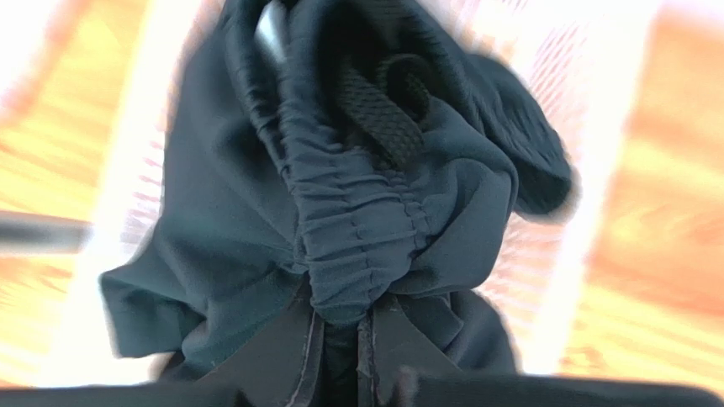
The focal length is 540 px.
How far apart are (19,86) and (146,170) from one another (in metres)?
0.191

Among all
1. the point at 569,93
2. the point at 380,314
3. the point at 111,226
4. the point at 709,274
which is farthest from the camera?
the point at 709,274

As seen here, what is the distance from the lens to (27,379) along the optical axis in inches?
15.90

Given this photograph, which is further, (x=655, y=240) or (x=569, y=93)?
(x=655, y=240)

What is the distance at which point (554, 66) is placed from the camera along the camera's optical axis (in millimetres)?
388

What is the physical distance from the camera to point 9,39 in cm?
41.7

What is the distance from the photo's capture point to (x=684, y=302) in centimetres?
40.8

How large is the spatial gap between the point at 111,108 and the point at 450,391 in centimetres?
45.1

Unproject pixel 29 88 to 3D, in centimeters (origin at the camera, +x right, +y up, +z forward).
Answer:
(-26.8, 9.3, 42.7)

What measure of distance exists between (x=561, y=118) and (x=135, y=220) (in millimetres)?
272

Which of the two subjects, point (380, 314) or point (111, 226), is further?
point (111, 226)

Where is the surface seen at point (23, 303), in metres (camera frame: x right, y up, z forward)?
(-0.266, -0.079, 0.410)

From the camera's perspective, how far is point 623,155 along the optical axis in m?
0.419

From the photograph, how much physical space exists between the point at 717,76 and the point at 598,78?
6.58 inches

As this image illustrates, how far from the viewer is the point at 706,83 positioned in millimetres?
424

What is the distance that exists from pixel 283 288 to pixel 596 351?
0.337 meters

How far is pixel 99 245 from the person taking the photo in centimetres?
30.7

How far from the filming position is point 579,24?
369 millimetres

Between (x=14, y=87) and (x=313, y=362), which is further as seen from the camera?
(x=14, y=87)

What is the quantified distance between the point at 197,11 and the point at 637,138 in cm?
33.0

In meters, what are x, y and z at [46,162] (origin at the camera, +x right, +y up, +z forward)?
(-0.251, 0.032, 0.421)

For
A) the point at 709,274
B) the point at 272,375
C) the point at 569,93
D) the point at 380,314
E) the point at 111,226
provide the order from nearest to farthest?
the point at 272,375 < the point at 380,314 < the point at 111,226 < the point at 569,93 < the point at 709,274

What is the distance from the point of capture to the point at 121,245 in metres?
0.312
